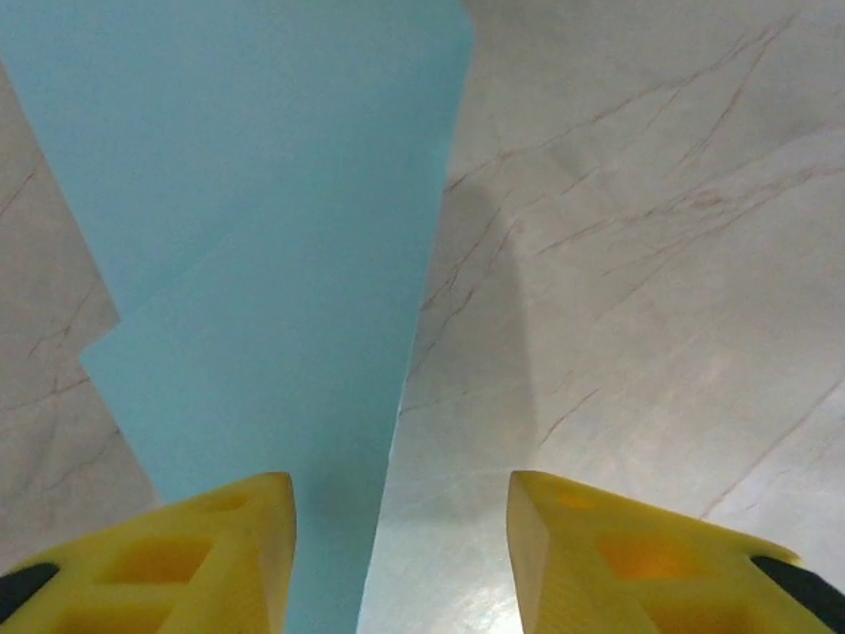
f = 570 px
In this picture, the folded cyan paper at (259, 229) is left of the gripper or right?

Left.

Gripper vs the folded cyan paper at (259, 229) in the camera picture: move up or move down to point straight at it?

Up.

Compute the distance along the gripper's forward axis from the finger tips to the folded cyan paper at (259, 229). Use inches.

Roughly 2.2 inches.

